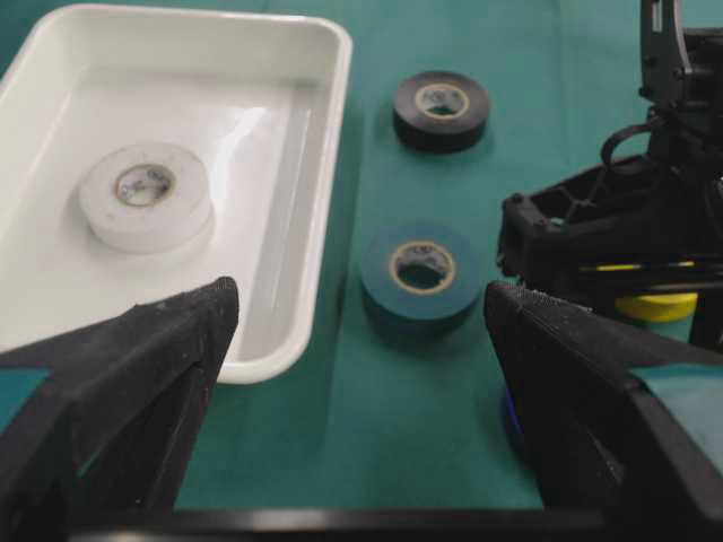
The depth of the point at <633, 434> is 10 centimetres.
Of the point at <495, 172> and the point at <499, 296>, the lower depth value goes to the point at <499, 296>.
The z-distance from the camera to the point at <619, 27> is 58 centimetres.
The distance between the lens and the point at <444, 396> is 38 centimetres.
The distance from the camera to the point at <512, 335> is 15 centimetres.
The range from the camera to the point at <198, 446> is 36 centimetres.
